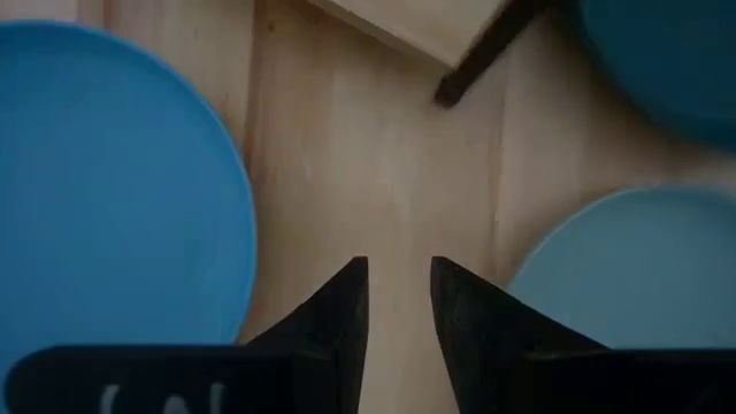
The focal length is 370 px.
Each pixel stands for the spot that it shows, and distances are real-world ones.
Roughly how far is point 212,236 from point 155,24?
109mm

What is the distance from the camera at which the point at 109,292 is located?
181 mm

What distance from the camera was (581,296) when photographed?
0.634ft

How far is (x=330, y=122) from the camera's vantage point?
0.621ft

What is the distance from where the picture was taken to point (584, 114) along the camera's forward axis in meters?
0.199

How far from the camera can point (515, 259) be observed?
19.6cm

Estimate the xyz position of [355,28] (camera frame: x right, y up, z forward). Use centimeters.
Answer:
(-0.8, 9.4, 19.0)

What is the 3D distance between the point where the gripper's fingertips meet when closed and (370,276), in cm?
8.3

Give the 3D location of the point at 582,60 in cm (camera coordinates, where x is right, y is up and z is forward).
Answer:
(11.4, 8.1, 19.9)

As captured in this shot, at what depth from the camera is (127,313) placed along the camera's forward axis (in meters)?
0.182

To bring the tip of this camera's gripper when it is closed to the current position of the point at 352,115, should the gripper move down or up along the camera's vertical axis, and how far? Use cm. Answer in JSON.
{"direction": "up", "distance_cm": 6.7}

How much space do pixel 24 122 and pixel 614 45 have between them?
11.62 inches

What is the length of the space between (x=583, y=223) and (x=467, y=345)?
0.144 m

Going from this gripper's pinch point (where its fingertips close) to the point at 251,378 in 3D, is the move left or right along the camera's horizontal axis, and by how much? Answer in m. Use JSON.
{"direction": "left", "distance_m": 0.021}

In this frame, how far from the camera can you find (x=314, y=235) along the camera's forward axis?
18.9 cm

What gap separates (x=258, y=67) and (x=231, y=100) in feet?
0.070

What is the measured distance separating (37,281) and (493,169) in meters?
0.234

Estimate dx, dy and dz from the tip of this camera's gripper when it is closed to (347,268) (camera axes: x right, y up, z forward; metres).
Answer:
(-0.016, 0.005, -0.018)

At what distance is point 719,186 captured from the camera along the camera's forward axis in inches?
8.04

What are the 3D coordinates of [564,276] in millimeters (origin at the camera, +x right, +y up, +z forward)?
(100, -34, 192)

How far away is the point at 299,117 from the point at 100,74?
3.88 inches

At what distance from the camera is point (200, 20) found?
185 millimetres
